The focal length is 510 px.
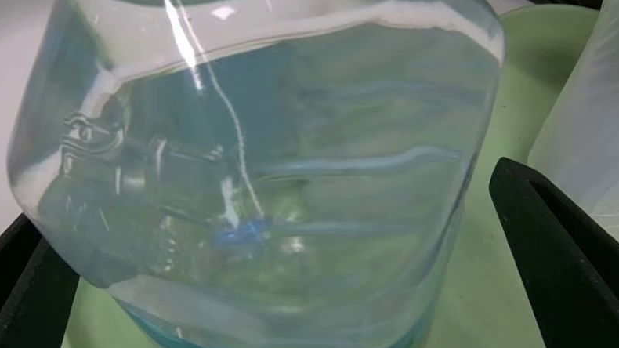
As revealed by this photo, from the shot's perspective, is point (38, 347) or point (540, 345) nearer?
point (38, 347)

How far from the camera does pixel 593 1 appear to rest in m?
0.245

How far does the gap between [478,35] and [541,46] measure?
0.105ft

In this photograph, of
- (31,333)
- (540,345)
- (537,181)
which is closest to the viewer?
(31,333)

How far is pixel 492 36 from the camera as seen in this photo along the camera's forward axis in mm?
247

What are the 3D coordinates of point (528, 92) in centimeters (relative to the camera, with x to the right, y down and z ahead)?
(9.4, -3.5, 23.5)

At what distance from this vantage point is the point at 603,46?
5.66 inches

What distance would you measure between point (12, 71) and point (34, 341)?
284 mm

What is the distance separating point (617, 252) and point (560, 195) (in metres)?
0.018

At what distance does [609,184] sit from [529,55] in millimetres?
110

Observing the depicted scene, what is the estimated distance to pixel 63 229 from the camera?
0.296 ft

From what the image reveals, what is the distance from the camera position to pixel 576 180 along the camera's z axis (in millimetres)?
162

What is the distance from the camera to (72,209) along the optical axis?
3.77 inches

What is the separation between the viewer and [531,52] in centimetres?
25.1

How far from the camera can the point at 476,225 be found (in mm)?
187

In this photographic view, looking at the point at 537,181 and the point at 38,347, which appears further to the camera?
the point at 537,181

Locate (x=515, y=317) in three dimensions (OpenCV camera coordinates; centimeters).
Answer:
(6.7, 4.8, 17.4)

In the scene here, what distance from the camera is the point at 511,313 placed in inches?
6.89

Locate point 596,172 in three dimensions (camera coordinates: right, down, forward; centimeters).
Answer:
(8.2, 0.0, 15.7)

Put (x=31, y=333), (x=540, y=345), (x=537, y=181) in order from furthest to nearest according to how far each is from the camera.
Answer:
(x=540, y=345)
(x=537, y=181)
(x=31, y=333)

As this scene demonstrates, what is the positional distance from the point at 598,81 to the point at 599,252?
0.072 m

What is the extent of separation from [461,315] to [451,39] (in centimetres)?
12.8
